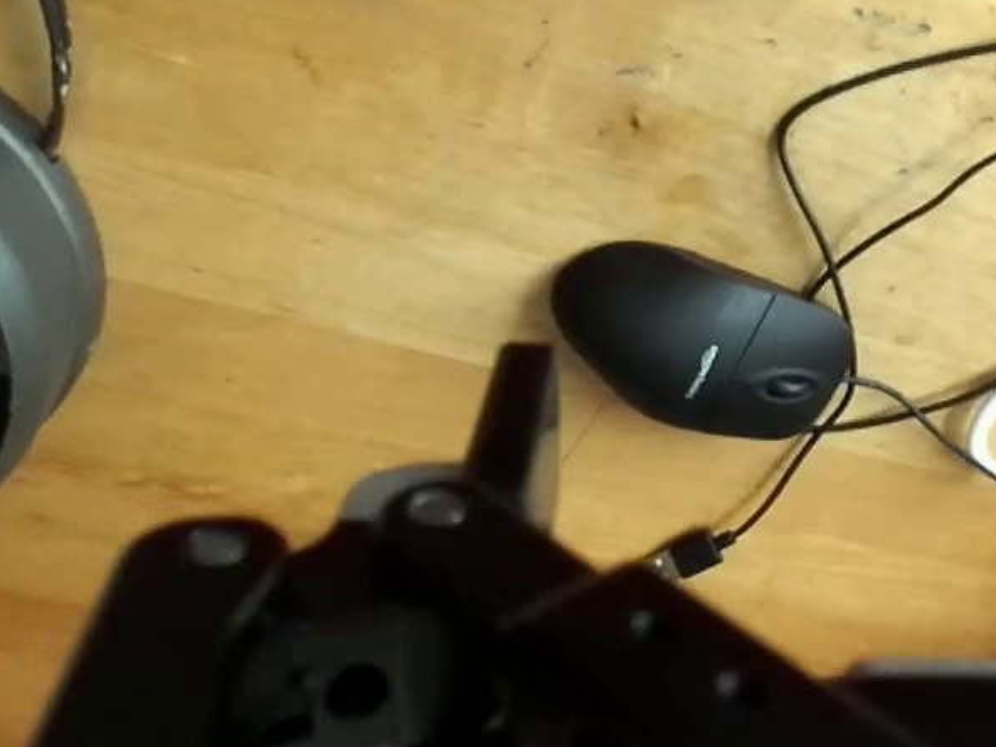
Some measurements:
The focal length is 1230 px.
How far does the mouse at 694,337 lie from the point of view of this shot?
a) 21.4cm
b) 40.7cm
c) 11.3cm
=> b
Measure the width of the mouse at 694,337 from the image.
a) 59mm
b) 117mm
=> a
